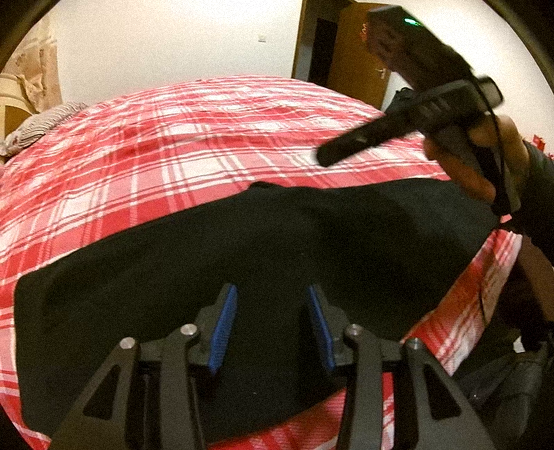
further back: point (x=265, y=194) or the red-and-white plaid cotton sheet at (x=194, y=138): the red-and-white plaid cotton sheet at (x=194, y=138)
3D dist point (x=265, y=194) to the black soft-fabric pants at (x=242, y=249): 60 mm
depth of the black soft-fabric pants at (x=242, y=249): 139 mm
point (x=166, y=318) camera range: 100 mm
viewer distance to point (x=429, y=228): 201 mm
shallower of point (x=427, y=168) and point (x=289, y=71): point (x=427, y=168)
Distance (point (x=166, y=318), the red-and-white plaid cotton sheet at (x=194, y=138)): 275 mm
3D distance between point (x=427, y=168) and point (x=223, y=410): 495 mm
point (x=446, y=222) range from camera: 215 mm
